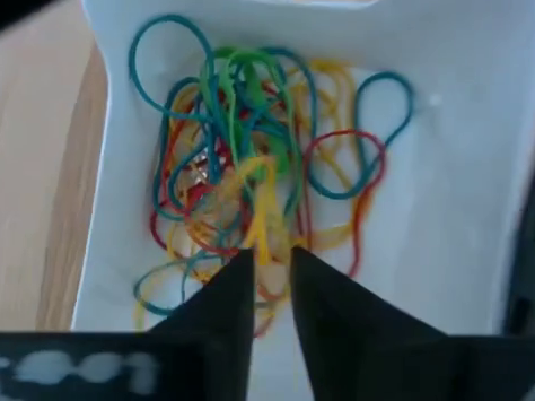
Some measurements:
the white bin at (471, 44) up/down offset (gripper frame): 6.7 cm up
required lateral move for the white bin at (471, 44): Right
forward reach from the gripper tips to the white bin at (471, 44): 9.4 cm
